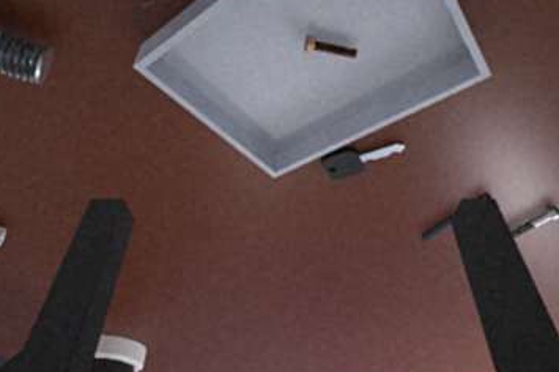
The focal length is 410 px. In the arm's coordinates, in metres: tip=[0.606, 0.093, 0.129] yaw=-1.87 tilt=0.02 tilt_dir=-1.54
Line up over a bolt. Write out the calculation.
Bolt: at (328, 48)
Spot straight below the gripper: (287, 32)
Gap right in the picture ≈ 0.016 m
Gap up in the picture ≈ -0.004 m
Picture right, in the arm's axes = (cos(yaw), sin(yaw)) = (cos(-1.87), sin(-1.87)) = (-0.295, -0.956)
Picture up, in the arm's axes = (-sin(yaw), cos(yaw)) = (0.956, -0.295)
Move = gap right × picture right + gap up × picture up = 0.016 × (-0.295, -0.956) + (-0.004) × (0.956, -0.295) = (-0.009, -0.014) m
New position = tip + move = (0.606, 0.093) + (-0.009, -0.014) = (0.597, 0.079) m
Length of the move = √((-0.009)² + (-0.014)²) = 0.017 m
Already lined up (within 0.02 m)? 0.017 < 0.02, so yes
